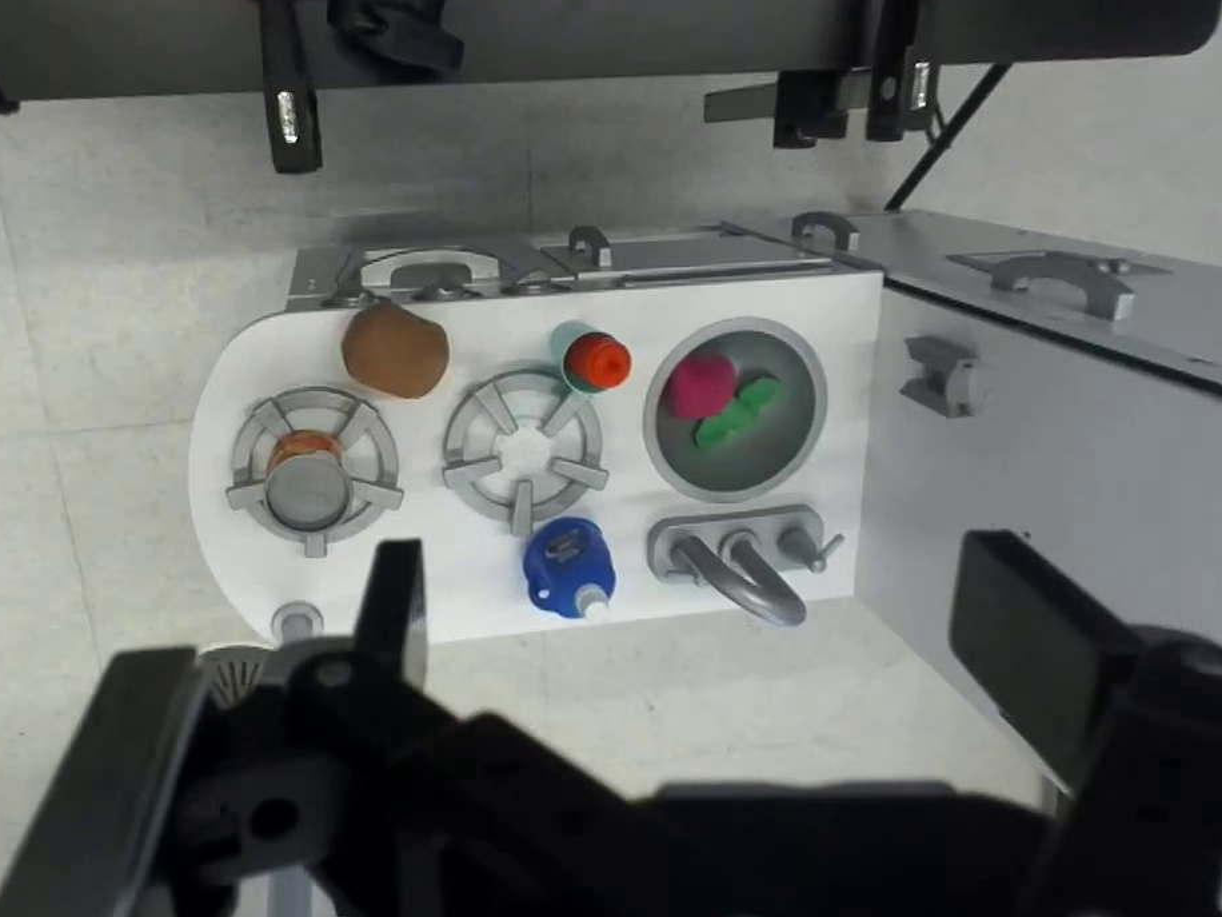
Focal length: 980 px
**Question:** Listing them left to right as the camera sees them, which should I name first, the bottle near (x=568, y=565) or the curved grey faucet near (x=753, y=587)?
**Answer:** the bottle

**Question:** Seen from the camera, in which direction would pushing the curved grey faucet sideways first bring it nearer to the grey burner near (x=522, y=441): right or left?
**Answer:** left

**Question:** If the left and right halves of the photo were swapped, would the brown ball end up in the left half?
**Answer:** no

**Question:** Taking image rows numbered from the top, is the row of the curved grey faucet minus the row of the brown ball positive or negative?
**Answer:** positive

